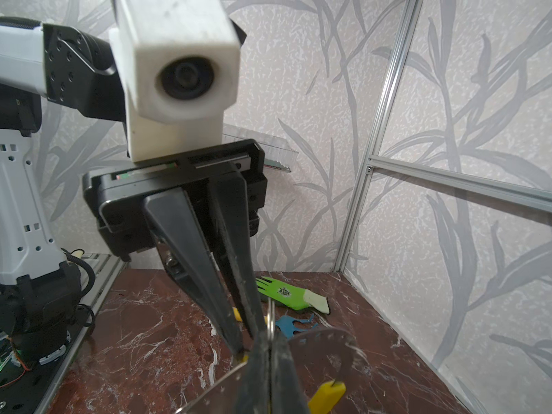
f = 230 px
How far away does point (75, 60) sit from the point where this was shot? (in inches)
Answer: 6.7 inches
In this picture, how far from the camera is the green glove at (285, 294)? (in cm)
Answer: 64.6 centimeters
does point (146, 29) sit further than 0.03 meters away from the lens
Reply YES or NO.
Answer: YES
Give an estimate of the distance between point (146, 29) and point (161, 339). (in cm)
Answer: 52.2 centimeters
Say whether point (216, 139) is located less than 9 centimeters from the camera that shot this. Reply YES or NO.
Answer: NO
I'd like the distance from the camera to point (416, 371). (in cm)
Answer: 51.9 centimeters
